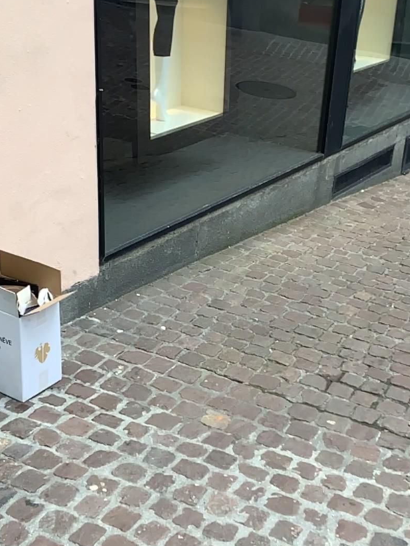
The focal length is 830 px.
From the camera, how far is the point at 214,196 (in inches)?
175

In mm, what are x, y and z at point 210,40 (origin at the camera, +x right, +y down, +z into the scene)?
(27, -1229, 4431)

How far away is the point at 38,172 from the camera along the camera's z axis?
10.2 feet

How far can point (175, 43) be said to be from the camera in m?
4.27

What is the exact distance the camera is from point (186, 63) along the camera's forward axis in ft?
14.3

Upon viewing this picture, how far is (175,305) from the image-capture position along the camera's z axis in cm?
369

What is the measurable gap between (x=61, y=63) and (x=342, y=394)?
1.60 m

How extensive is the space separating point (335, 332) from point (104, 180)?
1.66m

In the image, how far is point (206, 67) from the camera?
4.46 meters

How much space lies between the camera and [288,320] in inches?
145

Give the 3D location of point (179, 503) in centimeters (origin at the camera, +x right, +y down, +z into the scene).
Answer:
(-8, 69, 244)

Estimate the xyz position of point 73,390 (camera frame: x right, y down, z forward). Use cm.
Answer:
(-47, 43, 298)

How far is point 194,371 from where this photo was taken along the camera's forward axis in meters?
3.19

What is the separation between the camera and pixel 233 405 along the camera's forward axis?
9.79ft
